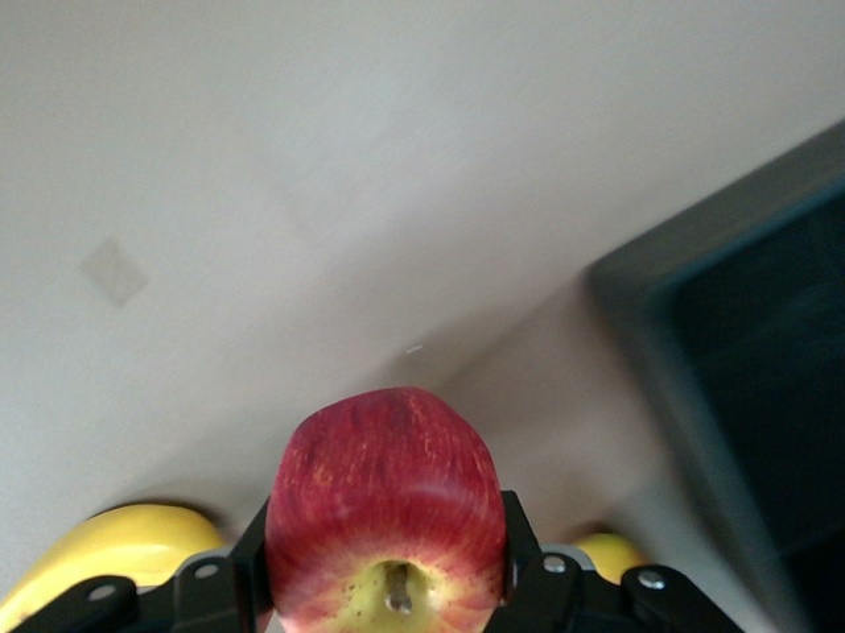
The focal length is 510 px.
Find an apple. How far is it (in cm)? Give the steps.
Location: (384, 509)
Opposite edges: (268, 510), (502, 510)
Size in pixels = 502 - 268 = 234 px
Physical size ≈ 5.7 cm
Depth = focal length · physical size / size in pixels = 510 · 5.7 / 234 = 12.4 cm
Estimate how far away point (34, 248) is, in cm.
25.0
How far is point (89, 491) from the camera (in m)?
0.278
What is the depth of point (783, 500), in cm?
29.9
